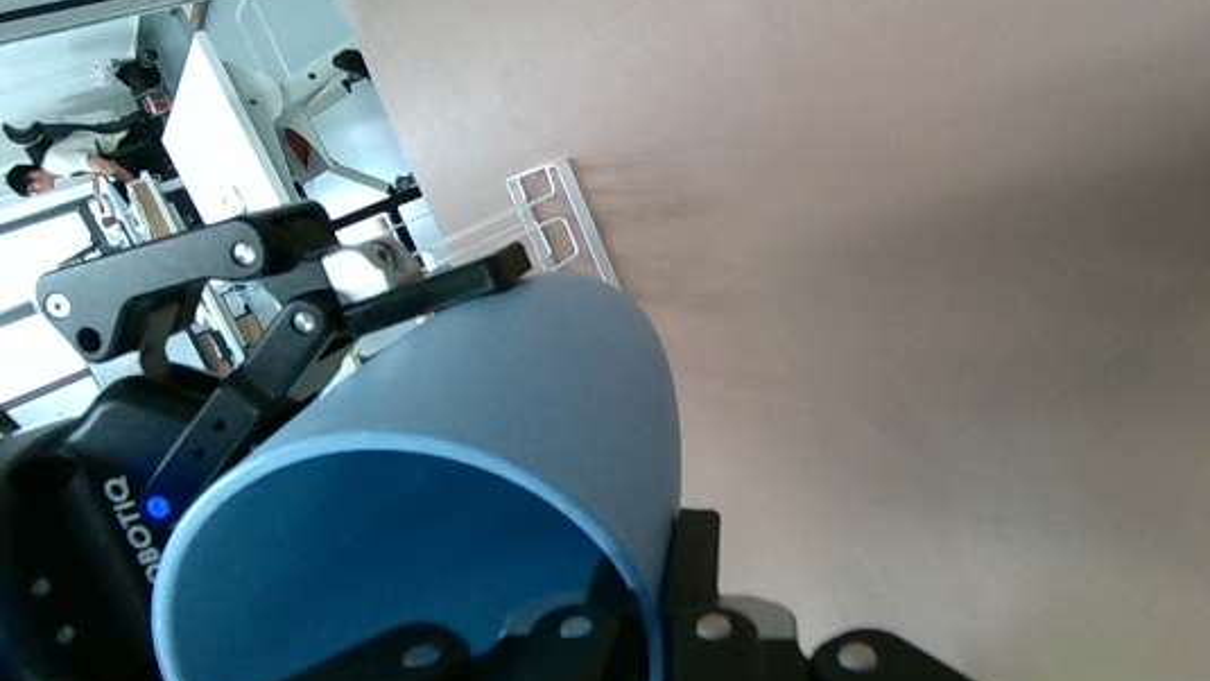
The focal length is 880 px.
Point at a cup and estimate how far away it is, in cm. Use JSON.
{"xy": [460, 487], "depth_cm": 20.1}
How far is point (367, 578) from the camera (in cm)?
17.4
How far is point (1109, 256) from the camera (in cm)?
45.4
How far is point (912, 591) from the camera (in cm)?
72.2
